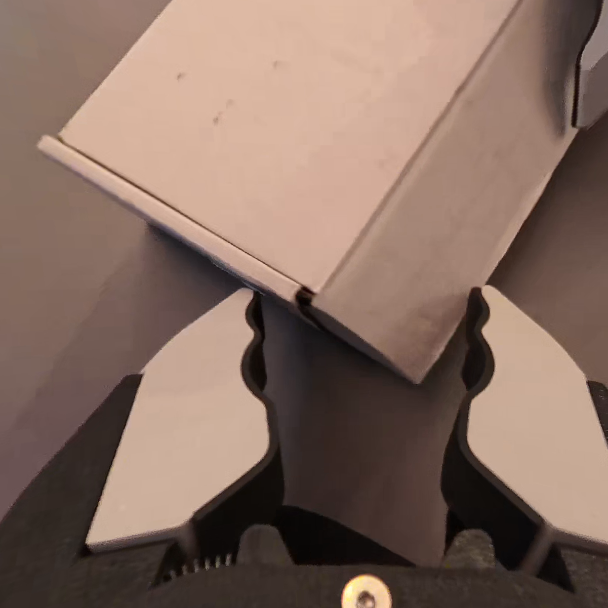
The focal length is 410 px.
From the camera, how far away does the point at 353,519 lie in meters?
0.145

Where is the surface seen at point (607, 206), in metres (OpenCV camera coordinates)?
(0.126, -0.040, 0.151)

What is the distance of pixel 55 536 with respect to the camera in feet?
0.213

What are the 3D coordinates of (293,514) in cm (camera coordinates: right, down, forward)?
(-0.2, 7.7, 14.9)

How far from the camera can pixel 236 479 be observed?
0.228 ft

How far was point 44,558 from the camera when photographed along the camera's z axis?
0.062m

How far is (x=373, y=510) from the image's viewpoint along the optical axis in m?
0.144

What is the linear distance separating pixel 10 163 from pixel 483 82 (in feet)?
0.725

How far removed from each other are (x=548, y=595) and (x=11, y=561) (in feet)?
0.235

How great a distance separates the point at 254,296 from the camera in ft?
0.399

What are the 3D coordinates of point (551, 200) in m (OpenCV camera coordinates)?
(0.105, -0.044, 0.158)

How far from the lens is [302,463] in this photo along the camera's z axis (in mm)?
155

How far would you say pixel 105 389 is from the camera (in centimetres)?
18.3

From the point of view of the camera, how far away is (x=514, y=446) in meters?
0.068
